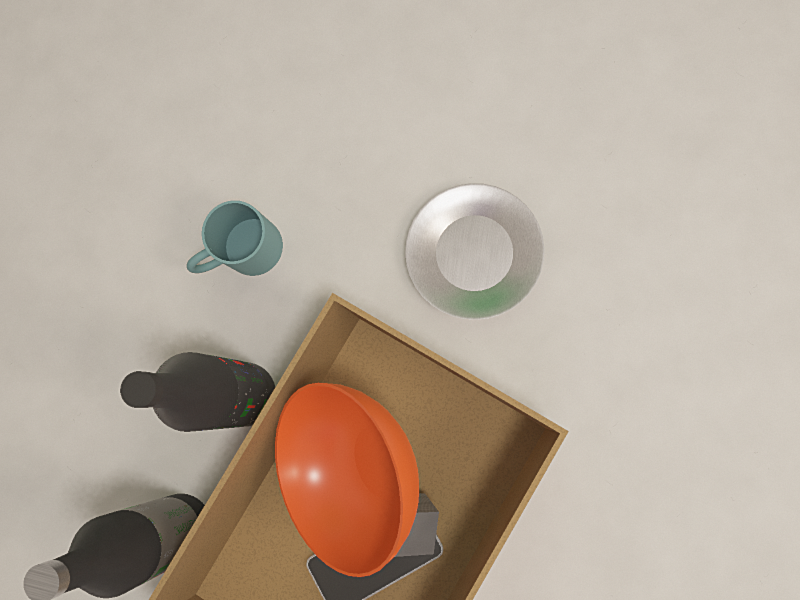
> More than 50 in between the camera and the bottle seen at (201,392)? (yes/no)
no
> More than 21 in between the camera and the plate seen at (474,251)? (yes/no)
yes
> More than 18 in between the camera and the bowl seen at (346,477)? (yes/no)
yes
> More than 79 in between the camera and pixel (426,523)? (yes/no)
no
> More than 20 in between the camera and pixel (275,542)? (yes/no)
yes
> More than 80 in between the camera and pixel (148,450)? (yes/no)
no
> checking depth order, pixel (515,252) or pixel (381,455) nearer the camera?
Closer: pixel (381,455)
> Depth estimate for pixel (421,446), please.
It's roughly 36.1 in from the lens.
